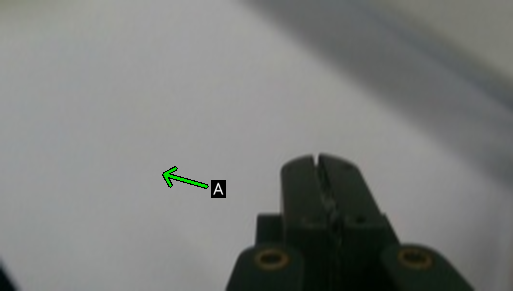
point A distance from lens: 22.7 cm.
